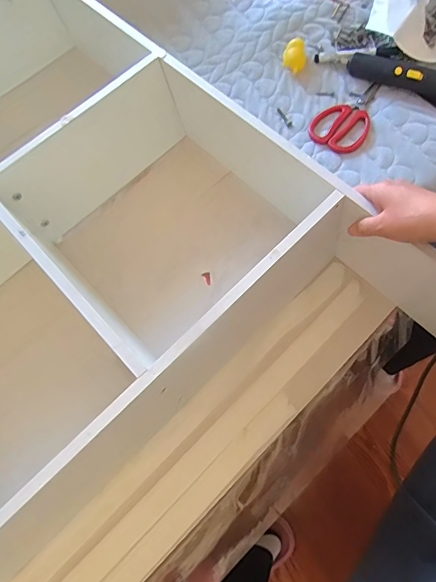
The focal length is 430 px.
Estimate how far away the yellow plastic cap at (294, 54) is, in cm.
71.1
